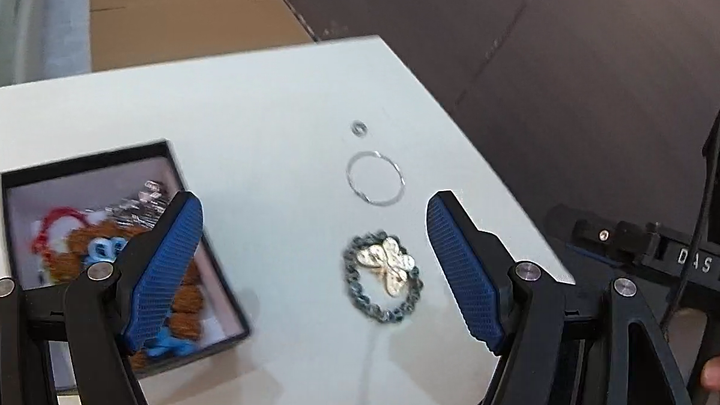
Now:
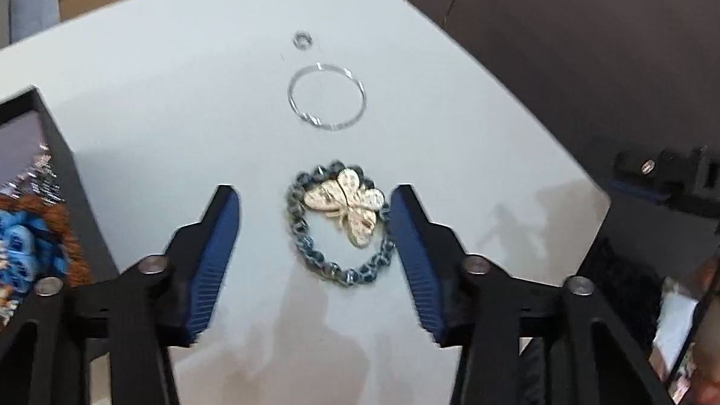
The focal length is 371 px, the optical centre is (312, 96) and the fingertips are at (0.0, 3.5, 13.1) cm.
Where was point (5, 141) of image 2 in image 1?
[119, 174]
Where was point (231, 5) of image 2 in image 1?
[302, 86]
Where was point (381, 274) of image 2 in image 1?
[407, 317]
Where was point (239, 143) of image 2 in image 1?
[309, 206]
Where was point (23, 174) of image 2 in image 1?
[125, 205]
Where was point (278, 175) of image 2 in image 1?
[337, 236]
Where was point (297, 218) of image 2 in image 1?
[352, 269]
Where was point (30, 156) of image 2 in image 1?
[135, 190]
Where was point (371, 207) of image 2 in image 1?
[404, 268]
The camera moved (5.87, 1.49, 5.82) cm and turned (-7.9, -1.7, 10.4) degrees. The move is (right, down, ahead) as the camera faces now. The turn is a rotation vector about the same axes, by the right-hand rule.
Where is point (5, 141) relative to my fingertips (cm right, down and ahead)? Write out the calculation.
Match in image 1: (119, 174)
Lens distortion: too large to triangulate
Depth ≈ 13.9 cm
Right of the camera ≈ -15.6 cm
Down from the camera ≈ 2.3 cm
From the fingertips = (right, down, depth) - fingertips = (-15.6, 2.3, 13.9) - (0.0, 3.5, 13.1) = (-15.6, -1.2, 0.8) cm
Between the fingers? no
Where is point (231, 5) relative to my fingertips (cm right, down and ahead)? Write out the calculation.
Match in image 1: (302, 86)
Lens distortion: small
With the camera's turn undone = (302, 86) rotated by (7.9, 1.7, -10.4) degrees = (307, 36)
Shift in x = 307 - 231 = 76 px
Pixels from centre = 307 - 312 = -5 px
Depth = (focal length * move right - pixels from centre * move ahead) / shift = (371 * 5.87 - (-5) * 5.82) / 76 = (2177.77 - (-29.1)) / 76 = 2206.87 / 76 = 29.0 cm
Right of the camera ≈ -6.6 cm
Down from the camera ≈ -7.4 cm
From the fingertips = (right, down, depth) - fingertips = (-6.6, -7.4, 29.0) - (0.0, 3.5, 13.1) = (-6.6, -10.9, 15.9) cm
Between the fingers? no
